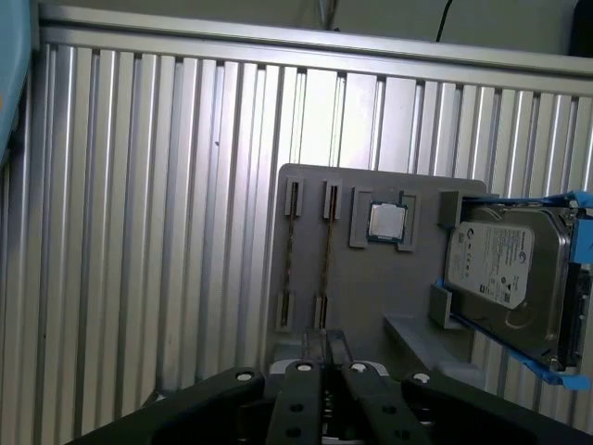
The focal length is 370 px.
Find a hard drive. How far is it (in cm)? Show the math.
Location: (505, 269)
Edge pixels: (513, 346), (522, 206)
Apparent size = √((522 - 513)² + (346 - 206)²) = 140 px
Physical size ≈ 9.8 cm
Distance = focal length × physical size / apparent size = 370 × 9.8 / 140 = 25.9 cm
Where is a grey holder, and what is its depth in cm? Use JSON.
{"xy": [370, 297], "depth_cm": 36.3}
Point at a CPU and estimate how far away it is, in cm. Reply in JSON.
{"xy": [386, 223], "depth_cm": 34.8}
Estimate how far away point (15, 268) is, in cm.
35.9
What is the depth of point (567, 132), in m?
0.37
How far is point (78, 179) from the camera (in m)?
0.35
